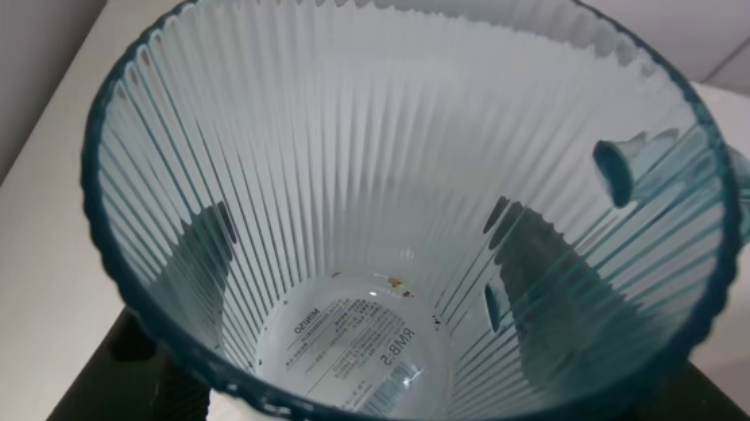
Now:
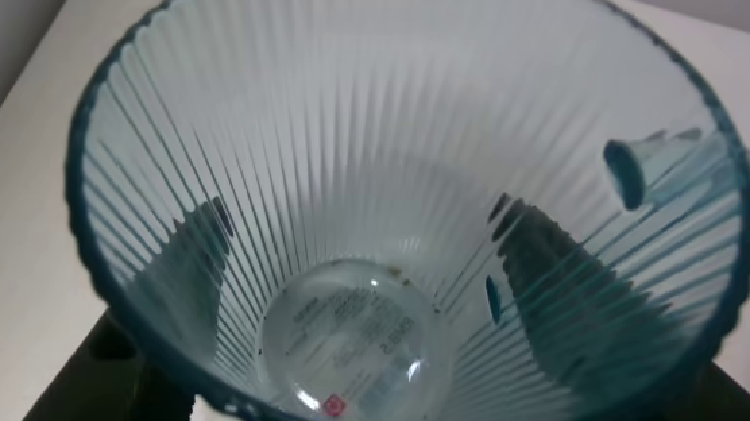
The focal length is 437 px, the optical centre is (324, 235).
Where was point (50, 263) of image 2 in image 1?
[69, 278]
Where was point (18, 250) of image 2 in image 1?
[41, 266]
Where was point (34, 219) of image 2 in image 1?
[55, 240]
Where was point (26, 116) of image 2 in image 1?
[46, 150]
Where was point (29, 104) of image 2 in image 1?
[48, 140]
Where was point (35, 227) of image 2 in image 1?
[56, 246]
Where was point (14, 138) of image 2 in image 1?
[36, 169]
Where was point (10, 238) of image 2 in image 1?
[34, 256]
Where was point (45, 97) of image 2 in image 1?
[62, 134]
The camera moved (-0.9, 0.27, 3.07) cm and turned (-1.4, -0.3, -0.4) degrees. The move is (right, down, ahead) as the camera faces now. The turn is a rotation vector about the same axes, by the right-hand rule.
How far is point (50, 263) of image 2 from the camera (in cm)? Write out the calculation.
In image 1: (69, 278)
Lens distortion: small
Without the rotation = (69, 278) rotated by (1.4, 0.3, 0.4) degrees = (72, 265)
Parallax in x = 72 - 50 = 22 px
Pixels from centre = 72 - 324 = -252 px
Depth = (focal length * move right - pixels from centre * move ahead) / parallax = (437 * (-0.9) - (-252) * 3.07) / 22 = (-393.3 - (-773.64)) / 22 = 380.34 / 22 = 17.3 cm
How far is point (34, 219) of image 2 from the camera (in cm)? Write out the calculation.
In image 1: (55, 240)
Lens distortion: small
Without the rotation = (55, 240) rotated by (1.4, 0.3, 0.4) degrees = (58, 227)
Parallax in x = 58 - 34 = 24 px
Pixels from centre = 58 - 324 = -266 px
Depth = (focal length * move right - pixels from centre * move ahead) / parallax = (437 * (-0.9) - (-266) * 3.07) / 24 = (-393.3 - (-816.62)) / 24 = 423.32 / 24 = 17.6 cm
